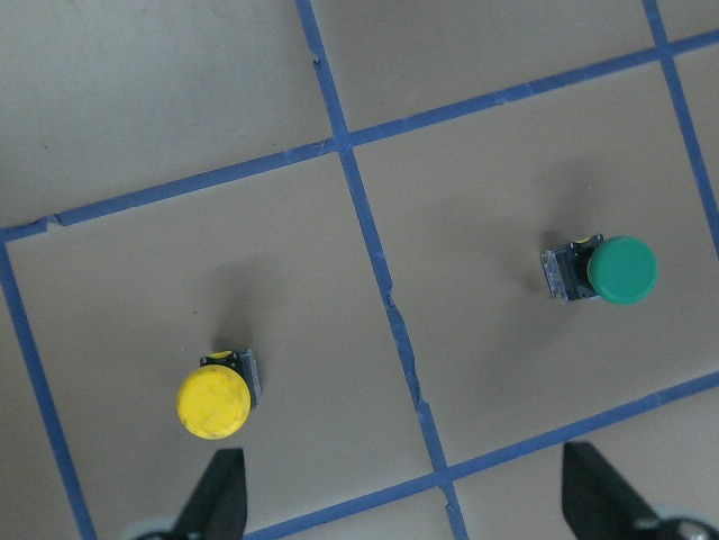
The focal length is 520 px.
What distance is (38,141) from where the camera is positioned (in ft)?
1.143

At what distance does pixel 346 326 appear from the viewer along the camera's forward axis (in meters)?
0.358

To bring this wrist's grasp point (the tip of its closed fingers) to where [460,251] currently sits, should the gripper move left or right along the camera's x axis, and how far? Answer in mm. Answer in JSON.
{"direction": "right", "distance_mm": 56}

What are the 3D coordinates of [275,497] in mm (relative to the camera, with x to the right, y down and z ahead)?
(-58, 154, 355)

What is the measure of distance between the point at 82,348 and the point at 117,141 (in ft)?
0.461

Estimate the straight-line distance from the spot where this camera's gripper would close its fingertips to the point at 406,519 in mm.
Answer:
230

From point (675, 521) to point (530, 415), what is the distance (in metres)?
0.267

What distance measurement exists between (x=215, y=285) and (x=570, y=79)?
0.286m

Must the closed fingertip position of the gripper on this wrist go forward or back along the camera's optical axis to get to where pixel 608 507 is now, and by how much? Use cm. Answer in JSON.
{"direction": "back", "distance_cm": 4.2}

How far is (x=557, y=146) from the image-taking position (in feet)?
1.203

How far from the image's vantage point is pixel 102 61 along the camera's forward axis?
13.82 inches

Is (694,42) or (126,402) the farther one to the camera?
(694,42)

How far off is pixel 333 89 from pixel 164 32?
0.120 meters

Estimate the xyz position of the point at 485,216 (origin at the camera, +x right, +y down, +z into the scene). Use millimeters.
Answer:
(86, -37, 363)

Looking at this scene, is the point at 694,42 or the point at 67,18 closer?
the point at 67,18

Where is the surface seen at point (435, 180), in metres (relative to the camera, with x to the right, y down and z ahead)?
(0.051, -0.062, 0.362)

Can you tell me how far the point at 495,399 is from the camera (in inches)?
14.27

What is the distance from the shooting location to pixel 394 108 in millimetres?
361

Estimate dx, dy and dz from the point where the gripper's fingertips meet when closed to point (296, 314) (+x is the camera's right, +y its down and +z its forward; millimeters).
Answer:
(-57, -27, 196)

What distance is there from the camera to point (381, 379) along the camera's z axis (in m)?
0.359

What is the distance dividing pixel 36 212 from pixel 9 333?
0.272 feet

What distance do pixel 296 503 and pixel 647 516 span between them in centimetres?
28.8

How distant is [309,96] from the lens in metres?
0.358

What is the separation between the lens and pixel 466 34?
1.196 ft
